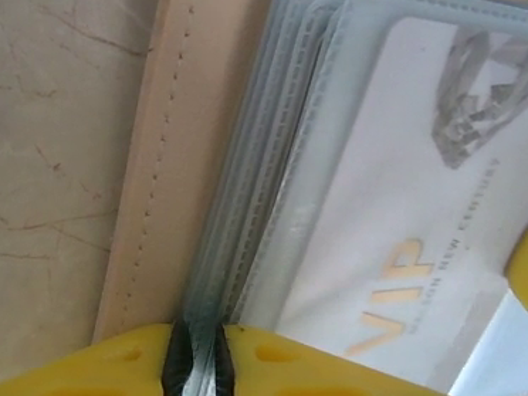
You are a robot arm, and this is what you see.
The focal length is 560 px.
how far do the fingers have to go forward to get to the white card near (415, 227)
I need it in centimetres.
1.3 cm.
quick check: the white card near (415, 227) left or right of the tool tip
Right.
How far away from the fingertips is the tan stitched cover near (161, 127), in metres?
0.041 m.
